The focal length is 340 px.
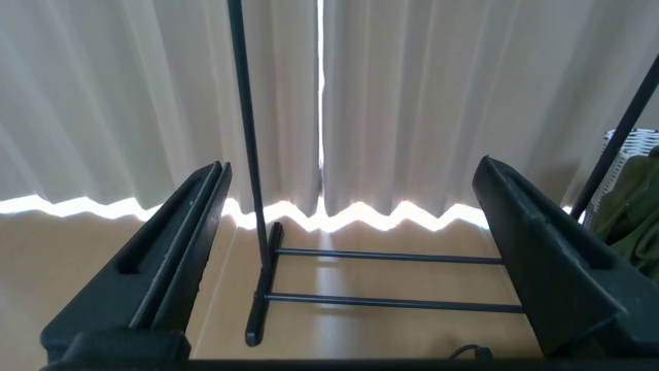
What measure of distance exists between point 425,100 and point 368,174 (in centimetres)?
28.1

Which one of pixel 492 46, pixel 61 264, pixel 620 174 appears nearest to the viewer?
pixel 620 174

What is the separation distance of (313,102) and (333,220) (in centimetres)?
40.7

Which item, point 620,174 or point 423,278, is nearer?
point 620,174

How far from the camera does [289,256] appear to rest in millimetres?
1013

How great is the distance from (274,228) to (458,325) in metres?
0.589

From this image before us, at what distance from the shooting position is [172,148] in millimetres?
1037

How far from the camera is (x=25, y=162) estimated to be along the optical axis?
3.498 ft

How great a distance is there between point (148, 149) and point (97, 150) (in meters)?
0.155

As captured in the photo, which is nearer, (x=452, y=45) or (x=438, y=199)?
(x=452, y=45)

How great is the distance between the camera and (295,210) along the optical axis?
114.7 centimetres

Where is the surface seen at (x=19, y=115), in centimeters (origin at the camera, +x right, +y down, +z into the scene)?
(-89.3, -20.0, 97.0)

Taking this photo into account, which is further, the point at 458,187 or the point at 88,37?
the point at 458,187

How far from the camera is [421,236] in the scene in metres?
1.081

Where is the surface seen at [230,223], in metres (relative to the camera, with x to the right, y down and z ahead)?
(-0.324, 0.126, 1.122)

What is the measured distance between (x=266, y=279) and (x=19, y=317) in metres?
0.628

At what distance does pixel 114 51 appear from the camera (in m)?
0.865

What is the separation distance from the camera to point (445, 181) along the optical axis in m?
1.044

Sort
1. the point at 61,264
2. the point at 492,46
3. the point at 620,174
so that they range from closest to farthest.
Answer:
1. the point at 620,174
2. the point at 492,46
3. the point at 61,264

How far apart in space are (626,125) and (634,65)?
0.336 m

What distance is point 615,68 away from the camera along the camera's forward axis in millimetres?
838

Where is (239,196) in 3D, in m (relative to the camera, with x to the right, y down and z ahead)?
(-0.290, 0.037, 1.112)

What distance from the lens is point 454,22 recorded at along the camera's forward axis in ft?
2.595
